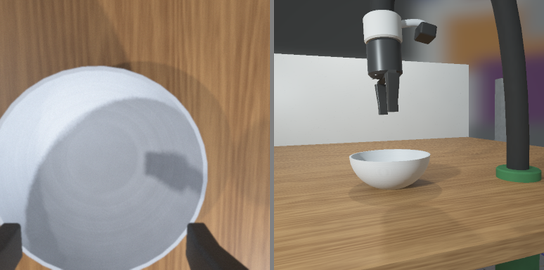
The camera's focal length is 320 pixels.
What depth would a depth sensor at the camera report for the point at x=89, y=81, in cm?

Around 24.6 centimetres

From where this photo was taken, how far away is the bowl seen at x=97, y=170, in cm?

Around 28.9 centimetres

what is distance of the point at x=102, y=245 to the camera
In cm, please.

Around 27.2 centimetres

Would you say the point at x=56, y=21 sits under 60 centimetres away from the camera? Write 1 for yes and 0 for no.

1

